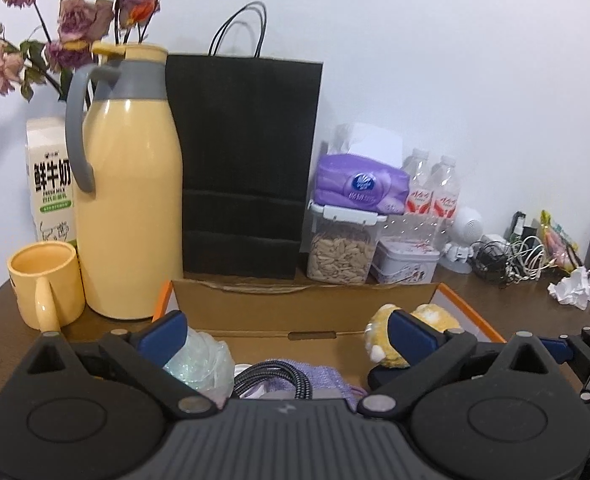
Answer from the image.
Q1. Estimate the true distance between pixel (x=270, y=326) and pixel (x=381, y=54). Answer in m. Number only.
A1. 0.49

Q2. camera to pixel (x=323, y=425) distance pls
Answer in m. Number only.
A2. 0.05

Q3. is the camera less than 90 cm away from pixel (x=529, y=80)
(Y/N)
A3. Y

